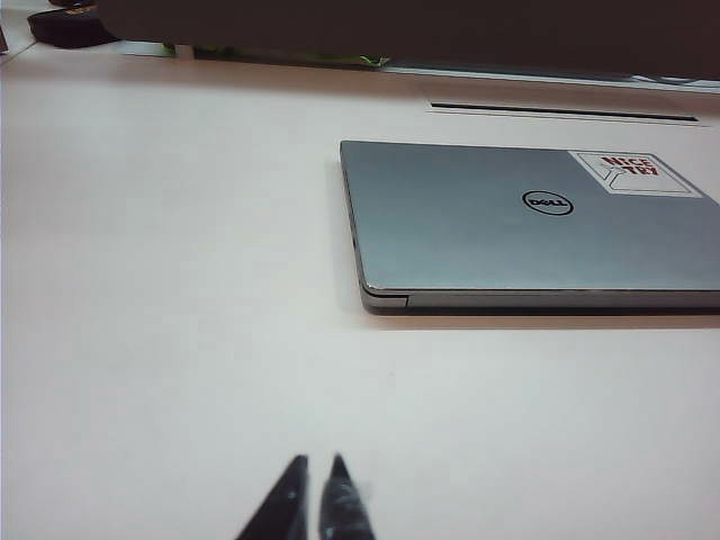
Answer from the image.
Input: What's the distance from my viewpoint to the lid near <529, 219>?
Output: Somewhere near 39.1 centimeters.
Input: camera to the surface at <542, 248> distance pls
Output: I'd say 35.9 centimeters.
Input: in the picture how much farther away the surface at <540, 343> is than the surface at <342, 443>
Output: The gap is 6.9 centimeters.
Input: Find the distance between the surface at <586, 374> and the camera.
Output: It's 29.3 centimeters away.
Input: How much more depth does the surface at <200, 239> have than the surface at <664, 492>?
Output: Estimated 12.7 centimeters.
Input: Give me the depth of the surface at <146, 502>.
Output: About 21.1 centimeters from the camera.
